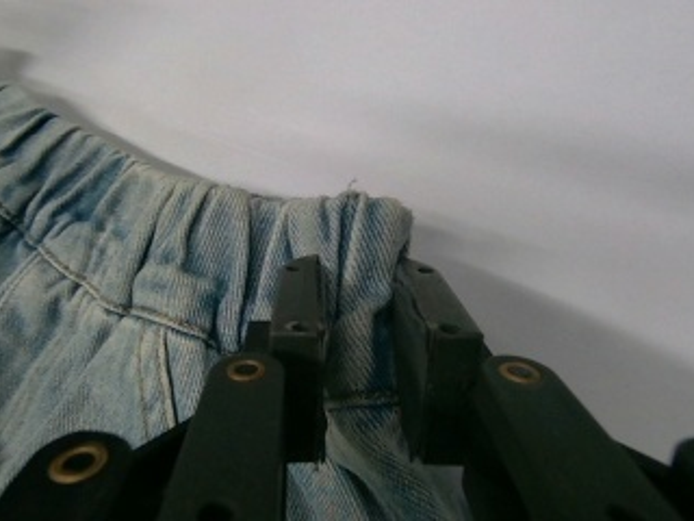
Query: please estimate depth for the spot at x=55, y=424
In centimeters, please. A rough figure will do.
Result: Approximately 12 centimeters
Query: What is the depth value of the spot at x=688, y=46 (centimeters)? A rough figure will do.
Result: Approximately 14 centimeters
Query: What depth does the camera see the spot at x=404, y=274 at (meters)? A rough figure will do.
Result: Approximately 0.10 meters
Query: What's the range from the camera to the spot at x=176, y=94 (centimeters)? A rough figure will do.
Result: Approximately 20 centimeters
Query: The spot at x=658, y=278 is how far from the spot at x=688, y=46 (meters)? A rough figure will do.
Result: Approximately 0.07 meters
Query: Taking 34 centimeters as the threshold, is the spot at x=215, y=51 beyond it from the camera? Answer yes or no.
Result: No
